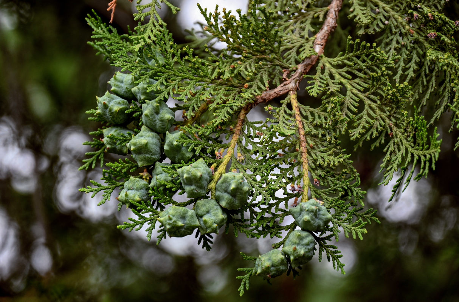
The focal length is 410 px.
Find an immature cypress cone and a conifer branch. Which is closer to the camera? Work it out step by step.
Immature cypress cone: at (310, 216), depth ≈ 16.0 cm
Conifer branch: at (302, 145), depth ≈ 19.0 cm
Depths: 16.0 < 19.0
Closer: immature cypress cone
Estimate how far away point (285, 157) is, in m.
0.188
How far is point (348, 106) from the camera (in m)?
0.206
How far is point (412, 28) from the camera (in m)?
0.218
